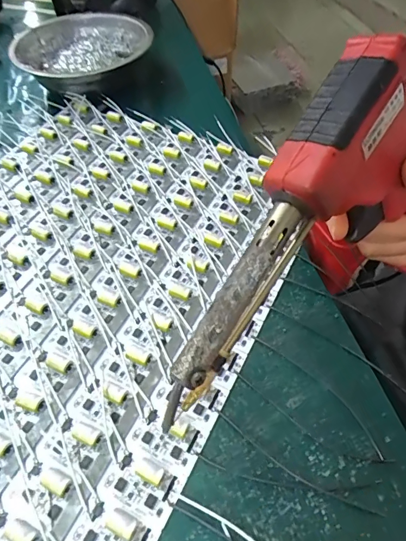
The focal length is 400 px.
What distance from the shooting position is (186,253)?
10.28 inches

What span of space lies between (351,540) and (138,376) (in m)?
0.120

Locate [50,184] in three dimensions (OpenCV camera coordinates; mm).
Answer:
(-115, -64, 304)

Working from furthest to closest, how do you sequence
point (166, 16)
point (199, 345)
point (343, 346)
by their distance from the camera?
1. point (166, 16)
2. point (343, 346)
3. point (199, 345)

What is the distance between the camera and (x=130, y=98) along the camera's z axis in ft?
1.386

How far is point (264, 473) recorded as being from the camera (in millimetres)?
184

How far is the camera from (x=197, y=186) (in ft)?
0.966

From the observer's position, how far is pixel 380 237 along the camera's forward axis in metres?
0.231

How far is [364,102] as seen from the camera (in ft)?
0.530

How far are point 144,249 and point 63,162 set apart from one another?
0.371 ft

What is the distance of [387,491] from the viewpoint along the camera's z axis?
0.177 m

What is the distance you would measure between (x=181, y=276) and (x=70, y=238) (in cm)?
8.2

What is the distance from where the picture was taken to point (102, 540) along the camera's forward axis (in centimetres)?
17.0

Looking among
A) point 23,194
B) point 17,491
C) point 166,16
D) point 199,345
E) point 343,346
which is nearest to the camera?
point 199,345

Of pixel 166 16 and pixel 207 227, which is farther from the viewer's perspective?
pixel 166 16

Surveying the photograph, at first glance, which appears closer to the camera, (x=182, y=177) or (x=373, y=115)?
(x=373, y=115)

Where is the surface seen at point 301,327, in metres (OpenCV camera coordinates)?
(0.055, 0.032, 0.228)

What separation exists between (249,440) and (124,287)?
0.114 metres

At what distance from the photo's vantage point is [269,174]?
170 mm

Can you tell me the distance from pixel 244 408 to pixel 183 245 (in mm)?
111

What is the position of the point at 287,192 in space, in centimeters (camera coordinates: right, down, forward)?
(3.4, -3.2, 16.3)

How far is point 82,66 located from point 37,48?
0.170ft

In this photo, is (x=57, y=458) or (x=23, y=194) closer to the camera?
(x=57, y=458)
